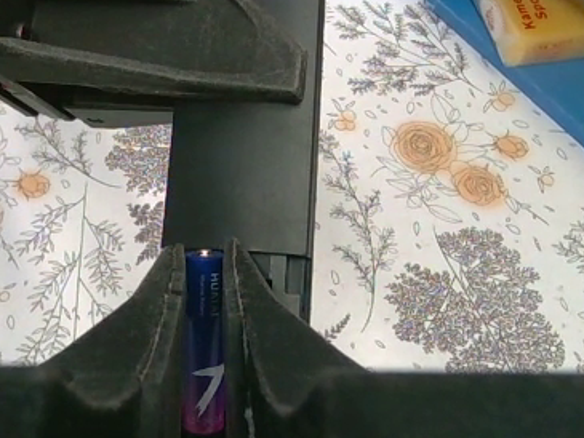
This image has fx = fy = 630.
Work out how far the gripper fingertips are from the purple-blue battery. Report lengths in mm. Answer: About 22 millimetres.
